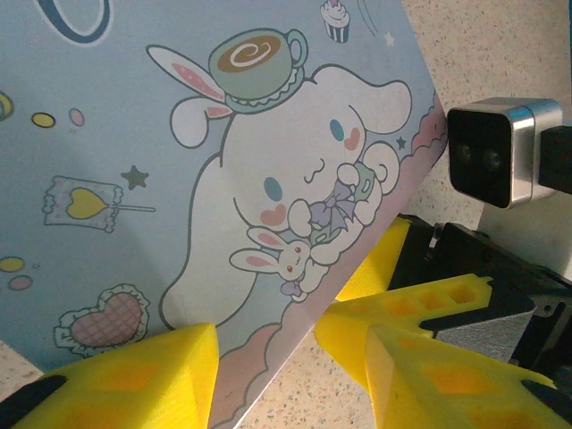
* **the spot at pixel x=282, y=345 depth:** 11.0 cm.
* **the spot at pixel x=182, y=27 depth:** 9.0 cm.
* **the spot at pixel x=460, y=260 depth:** 16.6 cm.
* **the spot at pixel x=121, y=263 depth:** 8.2 cm.
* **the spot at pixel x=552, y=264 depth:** 14.4 cm.
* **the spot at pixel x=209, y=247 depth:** 9.5 cm.
